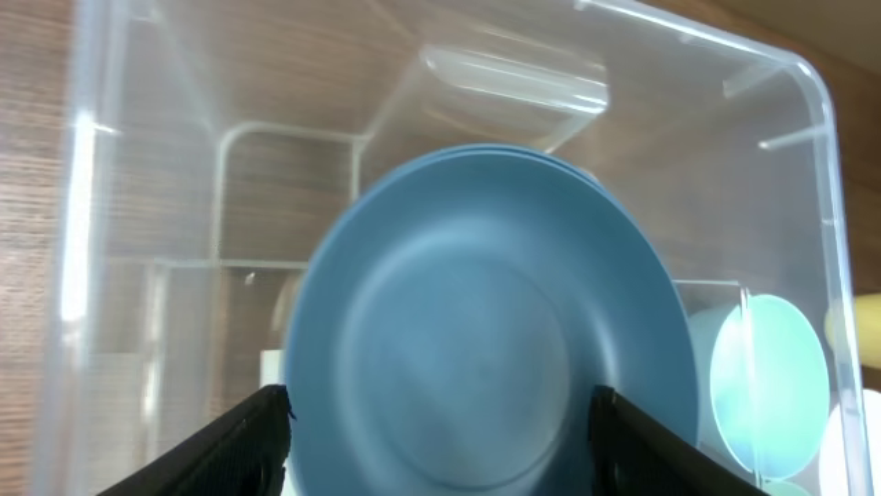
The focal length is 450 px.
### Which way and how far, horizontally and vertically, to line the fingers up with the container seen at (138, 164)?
left 150 mm and up 13 mm

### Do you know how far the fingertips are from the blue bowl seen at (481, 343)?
approx. 152 mm

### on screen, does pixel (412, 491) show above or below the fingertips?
below

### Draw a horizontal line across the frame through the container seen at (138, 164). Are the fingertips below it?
yes

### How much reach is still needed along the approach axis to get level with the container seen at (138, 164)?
approx. 145 mm

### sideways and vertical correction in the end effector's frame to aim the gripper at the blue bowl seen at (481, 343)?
right 22 mm and down 82 mm

